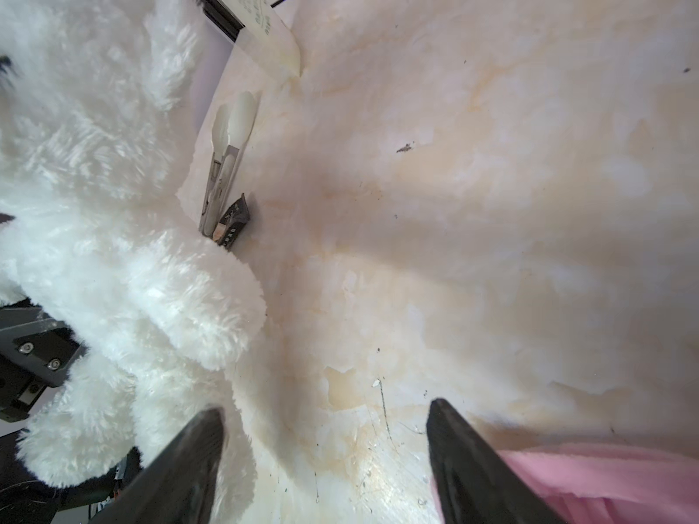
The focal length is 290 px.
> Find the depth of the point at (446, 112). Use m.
About 0.24 m from the camera.
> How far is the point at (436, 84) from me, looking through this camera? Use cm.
The depth is 26 cm.
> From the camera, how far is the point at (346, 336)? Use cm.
Somewhere near 24 cm.
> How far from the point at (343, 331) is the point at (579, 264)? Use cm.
Around 16 cm.
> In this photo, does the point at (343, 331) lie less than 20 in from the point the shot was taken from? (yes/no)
yes
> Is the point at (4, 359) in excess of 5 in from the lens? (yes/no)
yes
